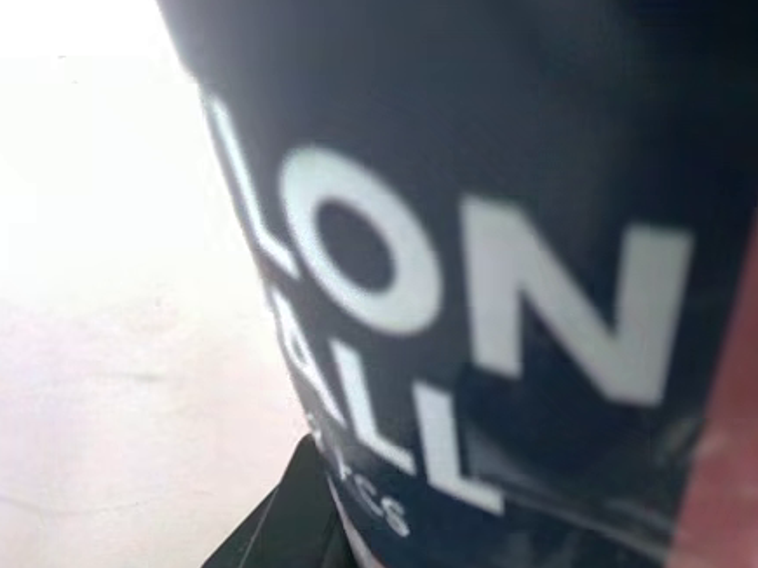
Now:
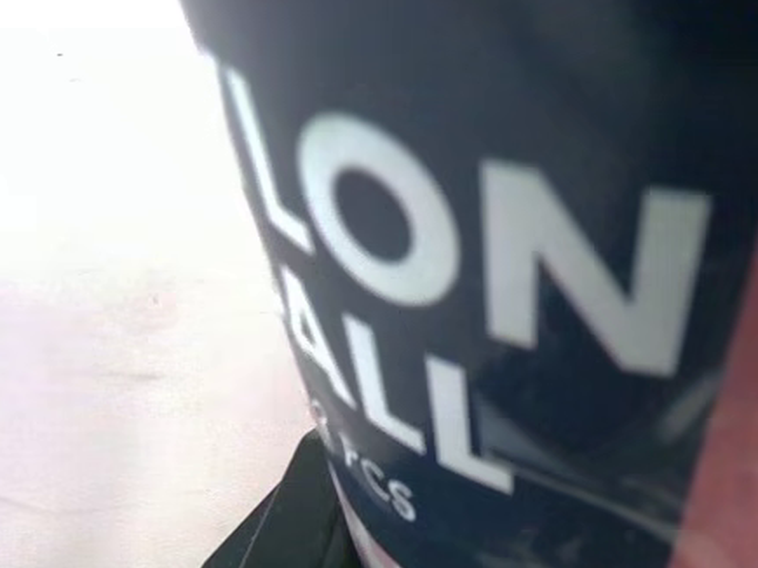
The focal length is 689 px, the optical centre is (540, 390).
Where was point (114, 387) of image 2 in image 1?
[115, 389]
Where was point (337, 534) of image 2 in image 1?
[335, 536]
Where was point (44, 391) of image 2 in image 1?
[46, 392]
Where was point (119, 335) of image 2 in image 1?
[120, 337]
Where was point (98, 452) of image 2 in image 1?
[99, 452]
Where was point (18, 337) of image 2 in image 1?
[21, 339]
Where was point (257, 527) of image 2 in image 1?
on the gripper
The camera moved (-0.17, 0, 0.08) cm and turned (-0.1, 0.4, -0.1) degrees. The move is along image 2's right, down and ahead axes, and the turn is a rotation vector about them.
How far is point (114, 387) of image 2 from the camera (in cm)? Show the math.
Same point in image 1: (115, 389)
Lens distortion: small
With the camera's turn undone = (115, 389) rotated by (0.1, -0.4, 0.1) degrees = (108, 387)
Shift in x = 108 - 114 = -6 px, too small to triangulate
Depth: about 13.5 cm
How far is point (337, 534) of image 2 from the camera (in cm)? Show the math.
Same point in image 1: (335, 536)
Lens distortion: small
With the camera's turn undone = (335, 536) rotated by (0.1, -0.4, 0.1) degrees = (330, 535)
Shift in x = 330 - 337 = -7 px, too small to triangulate
Depth: about 6.4 cm
